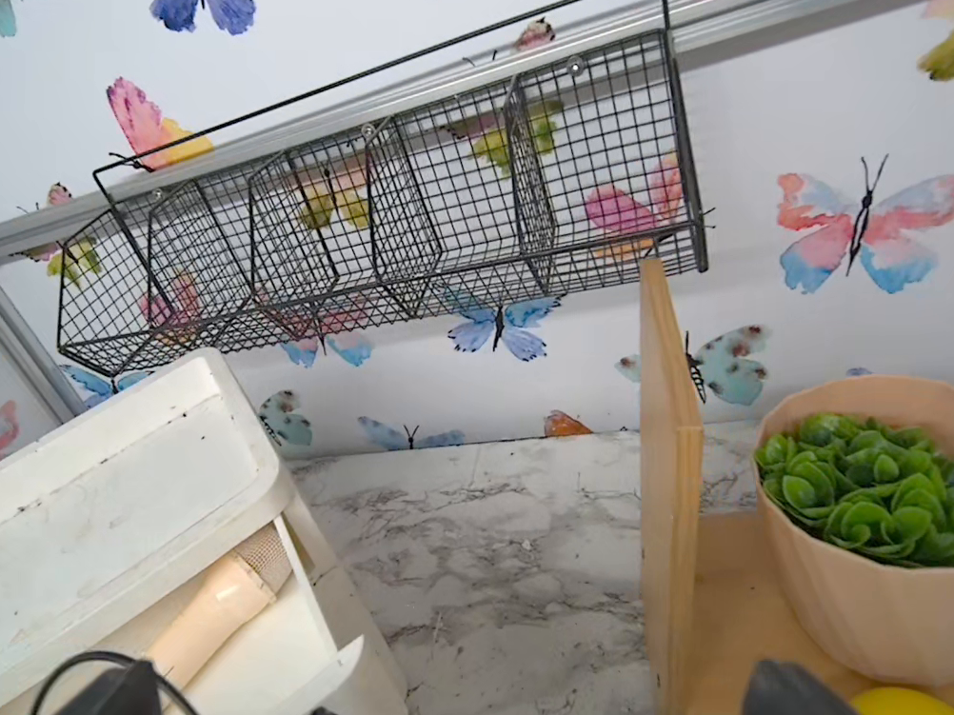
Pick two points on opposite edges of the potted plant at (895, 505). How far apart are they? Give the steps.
Real size ≈ 16.2 cm
Endpoints: (829, 654), (949, 385)
Size in the image = √((949 − 829)² + (654 − 385)²) = 295 px
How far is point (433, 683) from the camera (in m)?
0.56
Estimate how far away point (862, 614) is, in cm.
33.4
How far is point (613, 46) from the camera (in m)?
0.48
